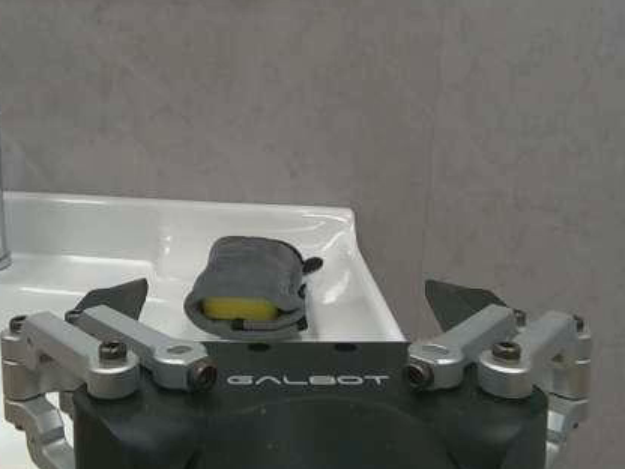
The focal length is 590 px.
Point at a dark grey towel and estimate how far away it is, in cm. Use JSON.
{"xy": [257, 268], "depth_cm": 53.3}
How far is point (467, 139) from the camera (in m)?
0.680
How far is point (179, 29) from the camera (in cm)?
66.8
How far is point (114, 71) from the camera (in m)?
0.676
